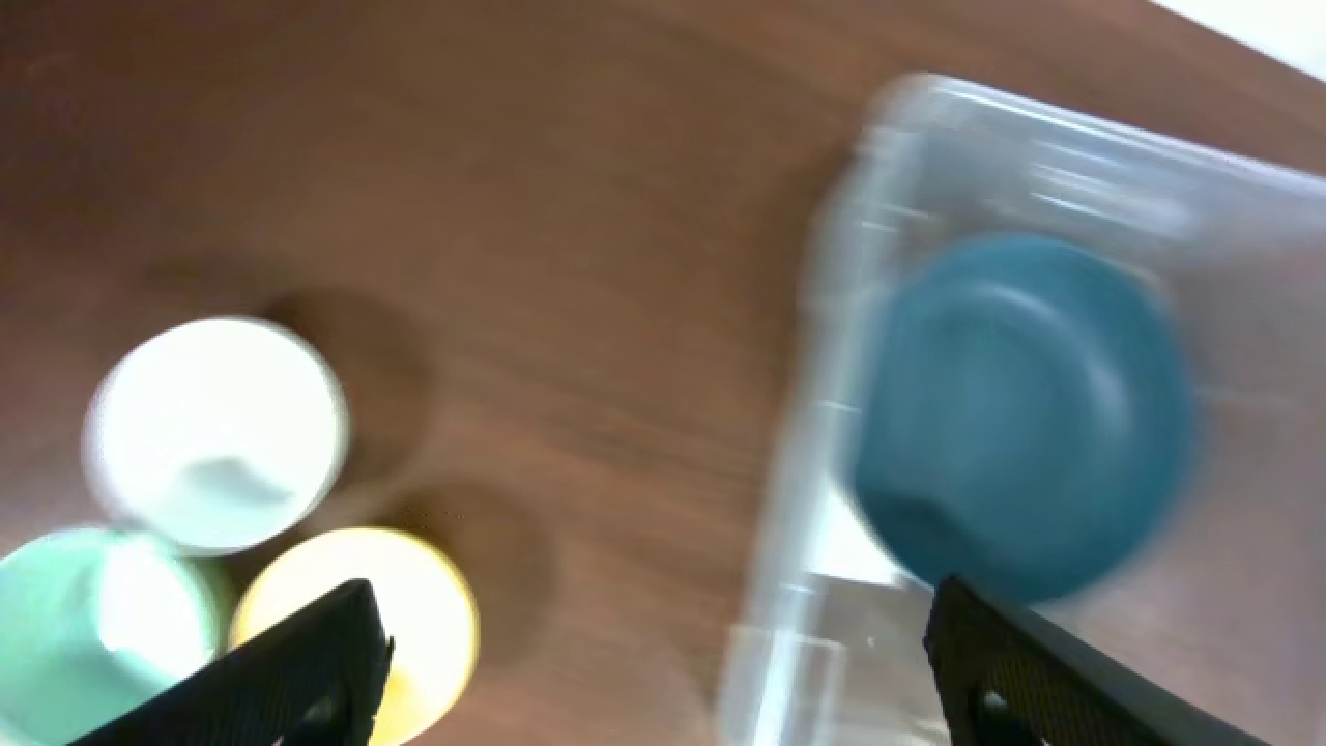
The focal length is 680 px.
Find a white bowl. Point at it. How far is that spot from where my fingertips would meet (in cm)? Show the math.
Where the fingertips would meet: at (658, 613), depth ≈ 9.5 cm
White bowl: at (218, 417), depth ≈ 39.2 cm
Ahead = object depth - fingertip depth = 39.2 - 9.5 = 29.7 cm
Right of the fingertips ≈ -26.2 cm
Down from the fingertips ≈ -0.9 cm
Total distance = √(ahead² + right² + down²) = √(29.7² + (-26.2)² + (-0.9)²) = 39.6 cm
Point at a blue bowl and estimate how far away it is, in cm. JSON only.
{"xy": [1028, 417], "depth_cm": 41.6}
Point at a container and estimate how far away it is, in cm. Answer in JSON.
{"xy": [983, 162], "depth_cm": 34.7}
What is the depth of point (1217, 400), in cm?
45.8
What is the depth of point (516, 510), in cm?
41.3
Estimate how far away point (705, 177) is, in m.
0.428
